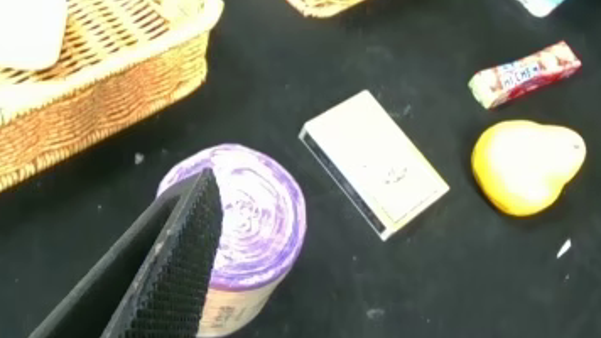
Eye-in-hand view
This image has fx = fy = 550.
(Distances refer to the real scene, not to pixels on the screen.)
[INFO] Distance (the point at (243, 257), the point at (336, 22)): 11.1 in.
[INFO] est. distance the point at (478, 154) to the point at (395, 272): 4.5 in.
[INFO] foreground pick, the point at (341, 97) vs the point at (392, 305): The point at (392, 305).
